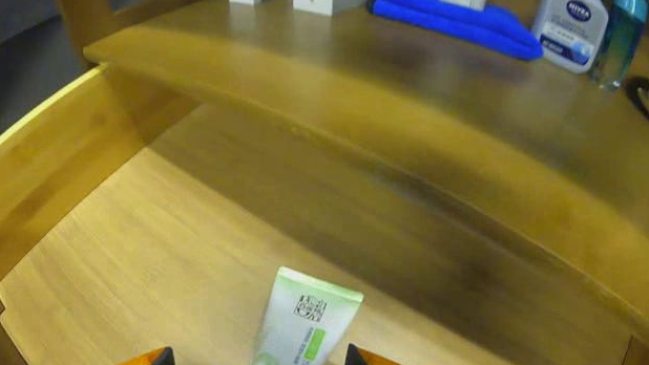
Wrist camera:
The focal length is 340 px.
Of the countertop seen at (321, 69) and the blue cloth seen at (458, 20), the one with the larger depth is the blue cloth.
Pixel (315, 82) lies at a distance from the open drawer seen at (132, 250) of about 17.7 cm.
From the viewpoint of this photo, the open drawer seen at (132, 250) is 21.0 cm away.
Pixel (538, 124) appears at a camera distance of 15.4 cm.
